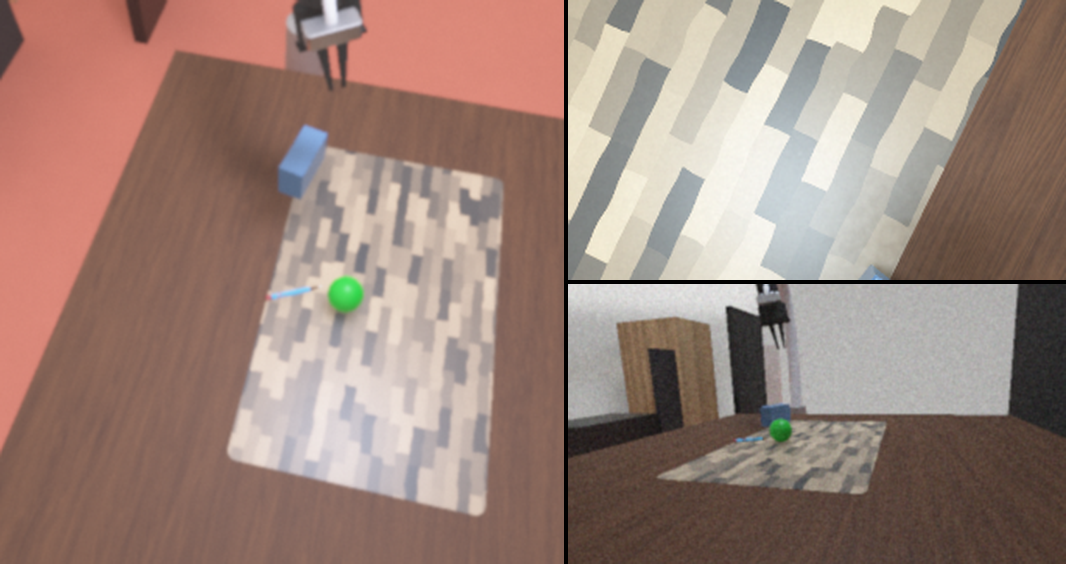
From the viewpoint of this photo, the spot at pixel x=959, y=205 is 14.1 inches away.
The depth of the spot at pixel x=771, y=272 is 14.1 inches.
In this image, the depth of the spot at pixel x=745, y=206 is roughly 14.4 inches.
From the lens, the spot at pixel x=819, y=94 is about 14.6 inches away.
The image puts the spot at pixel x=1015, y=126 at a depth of 14.3 inches.
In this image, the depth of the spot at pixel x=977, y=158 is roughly 14.2 inches.
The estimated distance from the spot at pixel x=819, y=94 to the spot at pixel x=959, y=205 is 4.2 inches.
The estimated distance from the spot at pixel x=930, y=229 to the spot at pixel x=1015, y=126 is 3.1 inches.
